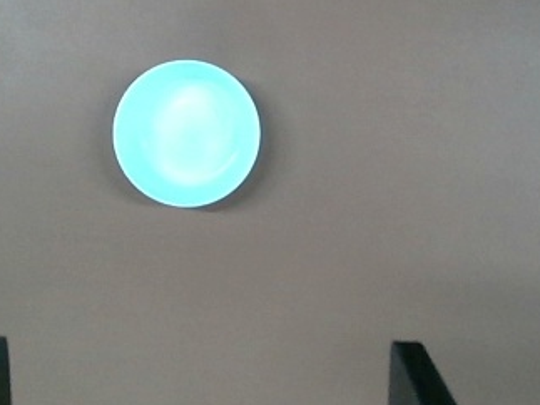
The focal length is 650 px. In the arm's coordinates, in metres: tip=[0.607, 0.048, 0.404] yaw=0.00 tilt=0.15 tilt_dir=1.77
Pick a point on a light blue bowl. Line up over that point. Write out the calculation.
Light blue bowl: at (186, 121)
Where the gripper would land: (245, 200)
Error right in the picture: about -0.051 m
Error up in the picture: about 0.070 m
Picture right, in the arm's axes = (cos(yaw), sin(yaw)) = (cos(0.00), sin(0.00)) = (1.000, 0.000)
Picture up, in the arm's axes = (-sin(yaw), cos(yaw)) = (0.000, 1.000)
Move = error right * picture right + error up * picture up = -0.051 * (1.000, 0.000) + 0.070 * (0.000, 1.000) = (-0.051, 0.070) m
Target = tip + move = (0.607, 0.048) + (-0.051, 0.070) = (0.556, 0.118) m
Length of the move = sqrt((-0.051)^2 + 0.070^2) = 0.087 m
Lined up before moving (within 0.02 m)? 0.087 >= 0.02, so no
